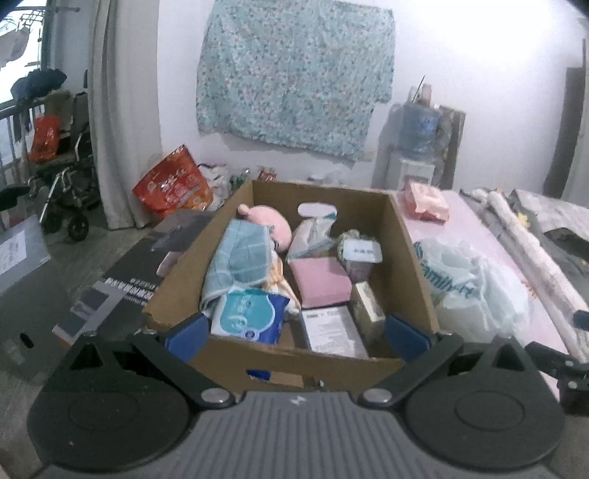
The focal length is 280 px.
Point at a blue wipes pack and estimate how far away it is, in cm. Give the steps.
Position in the image: (250, 315)
Opposite edges: (215, 308), (283, 320)
Apparent size = √((283 − 215)² + (320 − 308)²) = 69 px
True size ≈ 8.6 cm
Distance from the camera = focal length × true size / apparent size = 280 × 8.6 / 69 = 34.9 cm
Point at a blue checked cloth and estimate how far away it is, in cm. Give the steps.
Position in the image: (243, 254)
Opposite edges: (211, 260), (268, 274)
Apparent size = √((268 − 211)² + (274 − 260)²) = 59 px
True size ≈ 8.3 cm
Distance from the camera = focal length × true size / apparent size = 280 × 8.3 / 59 = 39.4 cm
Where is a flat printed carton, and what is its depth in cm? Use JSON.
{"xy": [125, 280], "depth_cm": 50.8}
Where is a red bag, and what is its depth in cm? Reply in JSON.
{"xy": [173, 184], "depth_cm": 142.5}
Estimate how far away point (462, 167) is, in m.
1.822
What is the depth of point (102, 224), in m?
1.515
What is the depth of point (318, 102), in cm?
169.7
